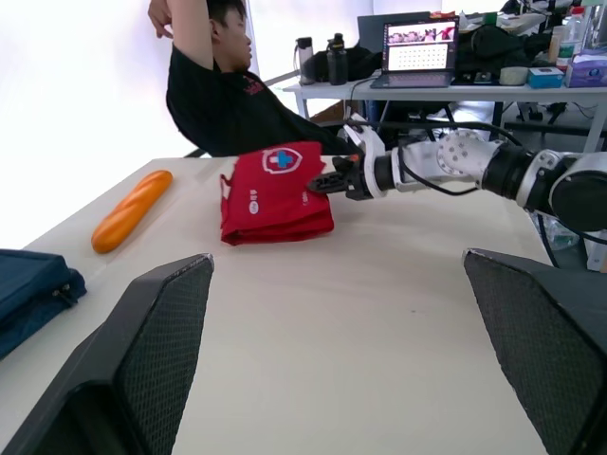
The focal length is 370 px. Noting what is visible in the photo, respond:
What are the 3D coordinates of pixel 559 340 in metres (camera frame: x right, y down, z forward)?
(0.045, 0.020, 0.065)

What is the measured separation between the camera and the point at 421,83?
54.72 inches

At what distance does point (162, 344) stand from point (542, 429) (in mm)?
75

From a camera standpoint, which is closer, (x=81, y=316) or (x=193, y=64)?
(x=81, y=316)

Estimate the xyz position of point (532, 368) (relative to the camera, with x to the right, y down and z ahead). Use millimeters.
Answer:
(46, 28, 74)

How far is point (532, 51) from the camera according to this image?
4.591 feet

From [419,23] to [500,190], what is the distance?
4.314ft

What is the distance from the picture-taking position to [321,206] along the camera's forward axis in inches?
20.32

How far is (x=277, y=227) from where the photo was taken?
1.727 feet

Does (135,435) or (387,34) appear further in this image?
(387,34)

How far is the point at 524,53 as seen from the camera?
1388 mm

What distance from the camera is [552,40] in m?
1.268

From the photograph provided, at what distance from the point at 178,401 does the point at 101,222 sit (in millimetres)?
599

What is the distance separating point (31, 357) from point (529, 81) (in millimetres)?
1460

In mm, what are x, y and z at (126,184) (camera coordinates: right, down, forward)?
(-363, -90, 751)

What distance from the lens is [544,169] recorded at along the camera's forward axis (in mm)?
364

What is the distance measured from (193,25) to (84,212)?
50.4 cm

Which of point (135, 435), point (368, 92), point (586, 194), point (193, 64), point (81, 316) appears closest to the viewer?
point (135, 435)

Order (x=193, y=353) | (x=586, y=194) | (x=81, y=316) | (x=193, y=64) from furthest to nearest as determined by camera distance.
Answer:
(x=193, y=64) → (x=81, y=316) → (x=586, y=194) → (x=193, y=353)

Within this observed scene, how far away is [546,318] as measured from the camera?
0.069 meters

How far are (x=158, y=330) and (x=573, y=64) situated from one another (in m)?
1.464

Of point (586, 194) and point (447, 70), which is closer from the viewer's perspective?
point (586, 194)

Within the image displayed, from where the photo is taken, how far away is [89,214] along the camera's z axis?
0.658 m
